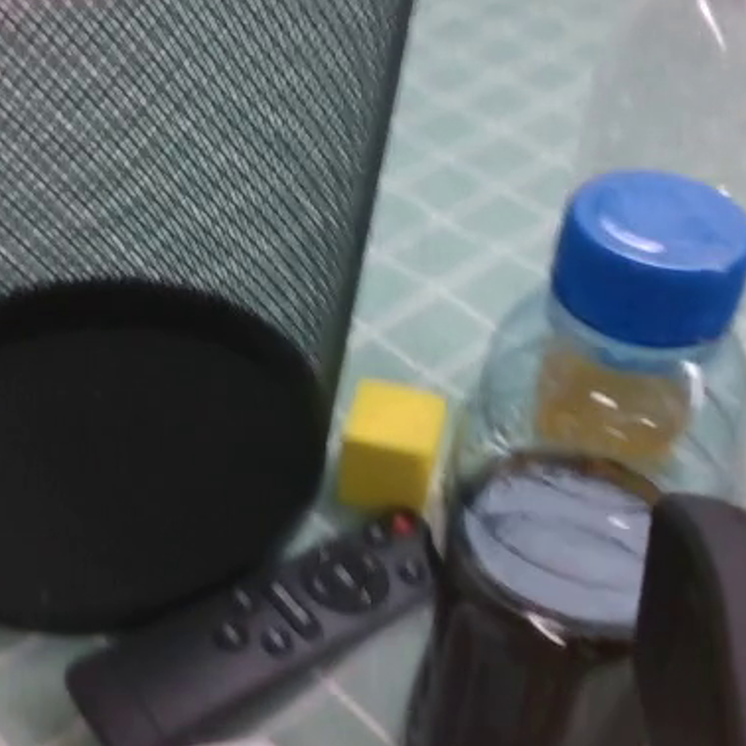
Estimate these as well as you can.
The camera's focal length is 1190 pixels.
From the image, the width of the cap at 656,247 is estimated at thirty-eight millimetres.
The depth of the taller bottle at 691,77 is three hundred ninety-three millimetres.
